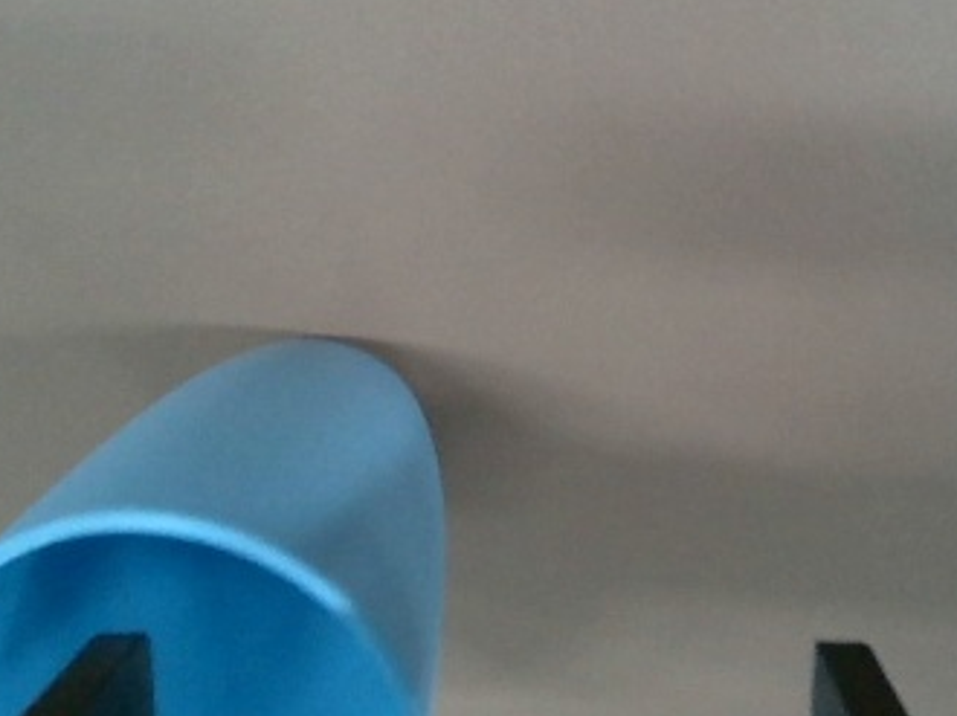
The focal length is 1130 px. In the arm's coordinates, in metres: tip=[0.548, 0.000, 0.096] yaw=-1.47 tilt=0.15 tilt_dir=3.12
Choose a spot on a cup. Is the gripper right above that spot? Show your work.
Cup: at (253, 529)
Going straight down, the gripper lands at: (523, 408)
Gap right in the picture ≈ -0.033 m
Gap up in the picture ≈ 0.022 m (measured in the arm's xy plane; from this camera angle, the point appears below the landing spot)
Picture right, in the arm's axes = (cos(yaw), sin(yaw)) = (cos(-1.47), sin(-1.47)) = (0.101, -0.995)
Picture up, in the arm's axes = (-sin(yaw), cos(yaw)) = (0.995, 0.101)
Move = gap right × picture right + gap up × picture up = -0.033 × (0.101, -0.995) + 0.022 × (0.995, 0.101) = (0.019, 0.035) m
Goal = tip + move = (0.548, 0.000) + (0.019, 0.035) = (0.567, 0.035) m
Distance to move = √(0.019² + 0.035²) = 0.040 m
Lined up (within 0.02 m)? 0.040 ≥ 0.02, so no
